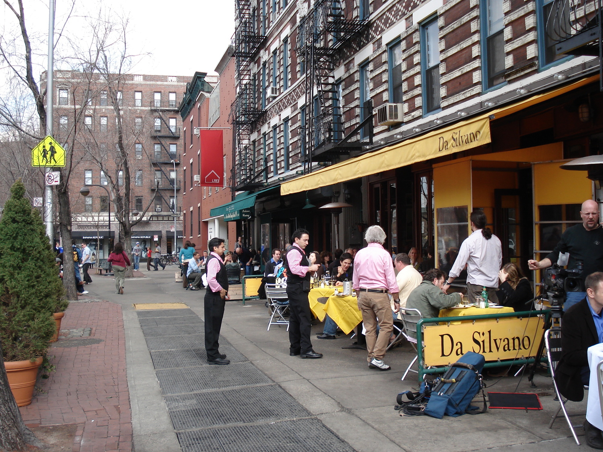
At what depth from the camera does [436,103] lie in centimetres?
1212

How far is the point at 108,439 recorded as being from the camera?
499 cm

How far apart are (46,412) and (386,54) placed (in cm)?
1112

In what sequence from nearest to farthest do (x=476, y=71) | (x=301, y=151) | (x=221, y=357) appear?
(x=221, y=357), (x=476, y=71), (x=301, y=151)

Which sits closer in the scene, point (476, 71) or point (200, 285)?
point (476, 71)

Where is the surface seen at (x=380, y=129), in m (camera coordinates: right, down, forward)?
(1.98, -2.43, 14.39)

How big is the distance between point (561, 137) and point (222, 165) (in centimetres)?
2282

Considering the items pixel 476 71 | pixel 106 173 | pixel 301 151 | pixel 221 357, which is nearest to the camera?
pixel 221 357

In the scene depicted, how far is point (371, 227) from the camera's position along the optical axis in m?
7.48

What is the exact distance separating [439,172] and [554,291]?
5.40 meters

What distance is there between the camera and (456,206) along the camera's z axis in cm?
1040

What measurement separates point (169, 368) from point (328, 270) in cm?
609

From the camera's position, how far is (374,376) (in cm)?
703

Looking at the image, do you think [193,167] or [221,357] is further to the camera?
[193,167]

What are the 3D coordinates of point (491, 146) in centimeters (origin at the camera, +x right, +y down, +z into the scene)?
(334, -139, 1003)

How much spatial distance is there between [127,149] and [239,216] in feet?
32.7

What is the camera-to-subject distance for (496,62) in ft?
33.3

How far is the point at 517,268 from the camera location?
23.2ft

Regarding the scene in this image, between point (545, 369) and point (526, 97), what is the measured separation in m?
4.09

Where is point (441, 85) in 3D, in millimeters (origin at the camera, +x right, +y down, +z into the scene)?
(2869, -2885, 11687)

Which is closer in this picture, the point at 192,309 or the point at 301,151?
the point at 192,309

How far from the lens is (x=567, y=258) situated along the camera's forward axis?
21.9 ft

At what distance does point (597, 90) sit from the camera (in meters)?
7.15
